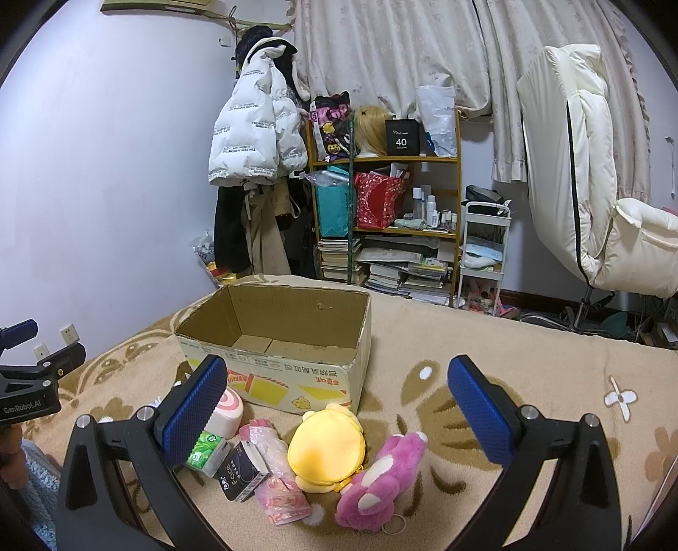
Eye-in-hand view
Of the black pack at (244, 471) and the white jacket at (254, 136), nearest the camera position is the black pack.
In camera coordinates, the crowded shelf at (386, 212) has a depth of 112 centimeters.
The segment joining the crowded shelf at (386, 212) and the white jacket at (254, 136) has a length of 65 centimeters.
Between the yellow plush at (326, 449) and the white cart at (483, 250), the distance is 103 centimeters.
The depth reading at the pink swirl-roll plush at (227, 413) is 26 centimeters.
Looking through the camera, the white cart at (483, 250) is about 98 centimeters away.
